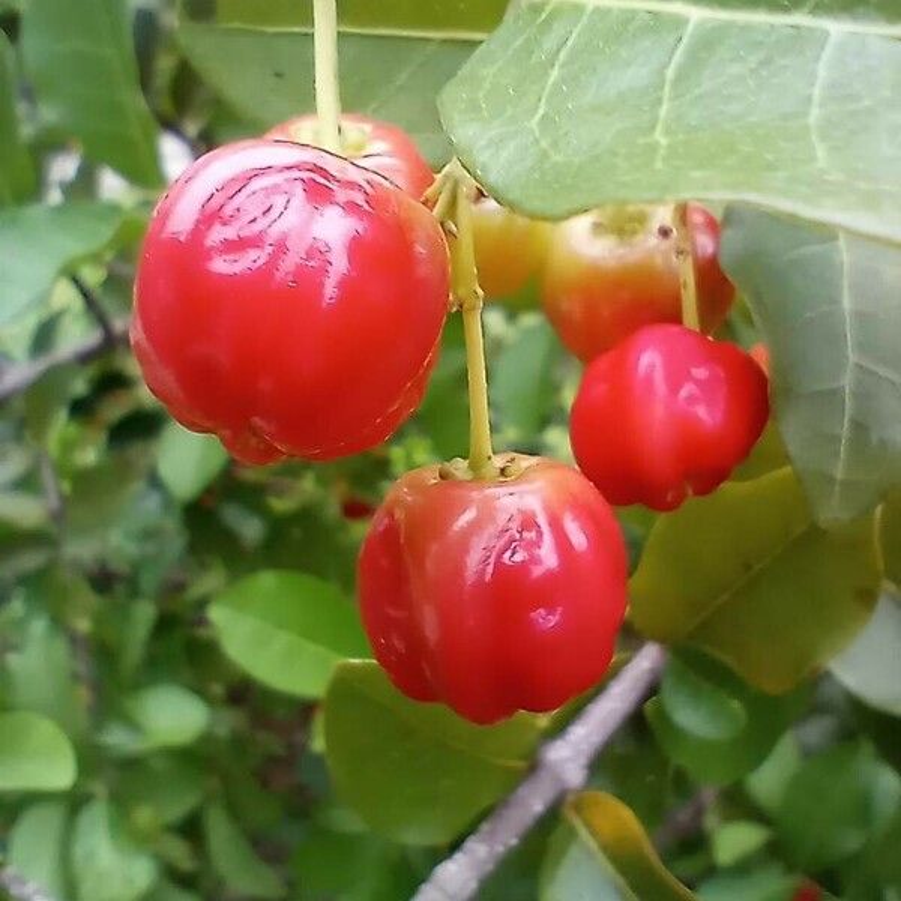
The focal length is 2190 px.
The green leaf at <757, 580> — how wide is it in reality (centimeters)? 2.5cm.
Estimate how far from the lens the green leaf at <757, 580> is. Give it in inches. 8.8in.
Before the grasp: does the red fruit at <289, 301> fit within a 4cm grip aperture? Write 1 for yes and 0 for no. 1
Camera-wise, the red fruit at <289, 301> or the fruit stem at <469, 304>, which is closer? The red fruit.
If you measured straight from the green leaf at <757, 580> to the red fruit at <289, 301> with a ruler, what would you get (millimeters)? 88mm.
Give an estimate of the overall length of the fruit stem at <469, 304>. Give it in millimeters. 25mm.
